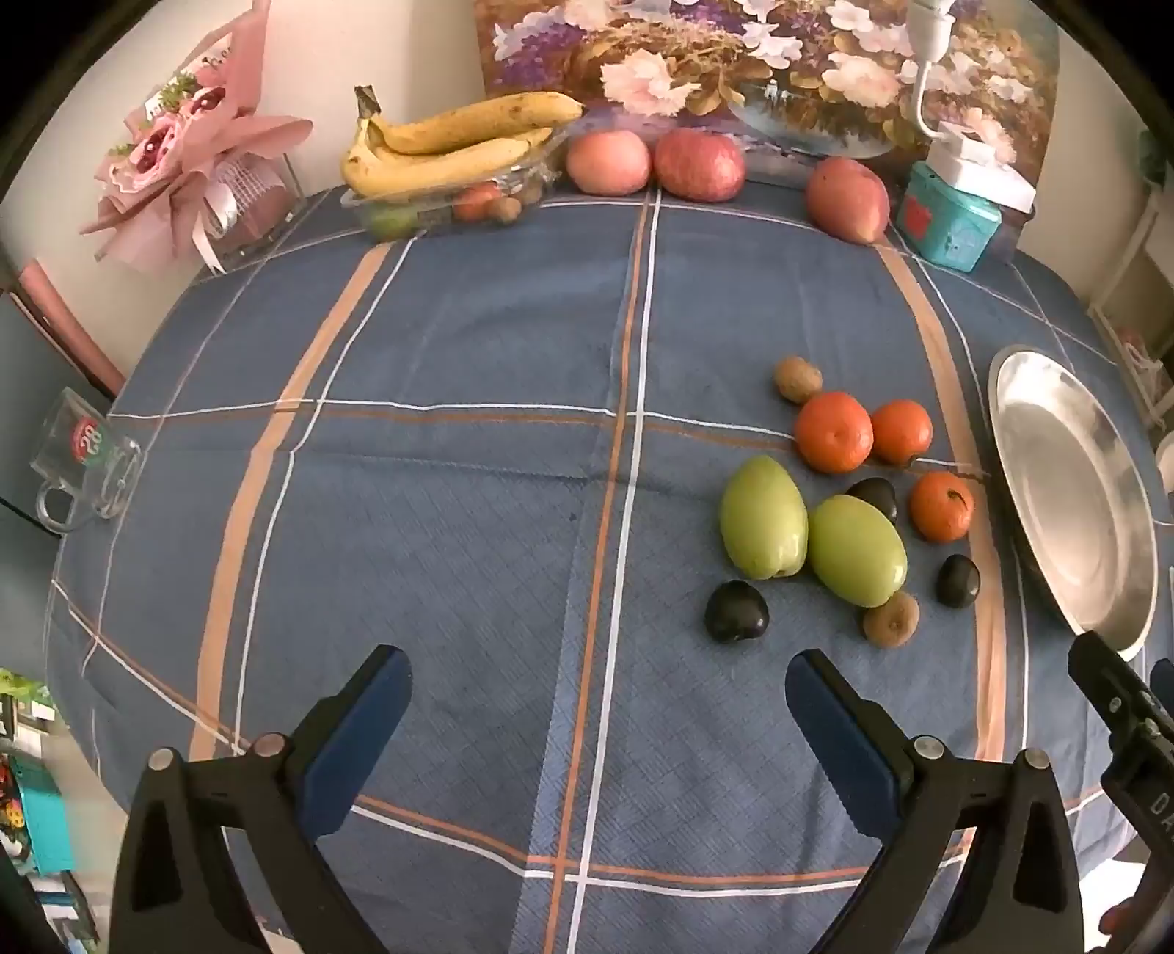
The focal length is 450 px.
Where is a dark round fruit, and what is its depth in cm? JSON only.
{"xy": [735, 610], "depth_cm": 17.0}
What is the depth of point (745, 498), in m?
0.173
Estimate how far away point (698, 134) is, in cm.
26.9
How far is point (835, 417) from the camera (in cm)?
18.5
